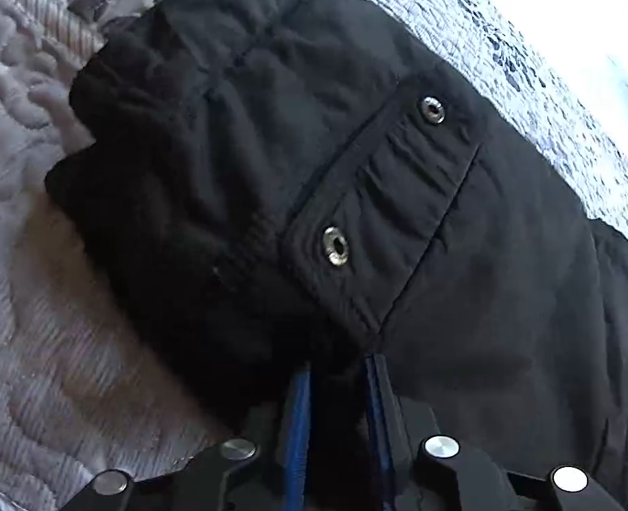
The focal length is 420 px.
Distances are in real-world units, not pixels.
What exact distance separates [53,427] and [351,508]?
0.107 m

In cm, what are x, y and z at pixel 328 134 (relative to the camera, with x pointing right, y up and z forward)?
(0.4, 3.9, 13.4)

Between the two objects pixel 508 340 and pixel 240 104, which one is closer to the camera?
pixel 240 104

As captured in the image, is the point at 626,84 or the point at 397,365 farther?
the point at 626,84

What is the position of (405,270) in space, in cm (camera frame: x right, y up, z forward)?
(2.9, -0.5, 13.3)

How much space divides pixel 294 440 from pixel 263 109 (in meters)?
0.095

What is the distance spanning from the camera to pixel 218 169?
11.4 cm

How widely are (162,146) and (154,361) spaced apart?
0.064m

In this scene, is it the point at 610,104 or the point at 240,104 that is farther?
the point at 610,104

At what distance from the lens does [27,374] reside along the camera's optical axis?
97mm

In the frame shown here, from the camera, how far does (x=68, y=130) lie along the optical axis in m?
0.132

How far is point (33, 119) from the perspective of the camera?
0.412ft

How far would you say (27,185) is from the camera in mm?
116

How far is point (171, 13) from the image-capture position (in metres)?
0.120

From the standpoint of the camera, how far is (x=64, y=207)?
0.118 metres

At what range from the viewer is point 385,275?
12.8cm

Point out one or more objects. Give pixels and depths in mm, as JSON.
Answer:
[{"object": "black pants", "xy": [406, 218], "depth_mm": 138}]

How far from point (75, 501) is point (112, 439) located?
0.052 metres
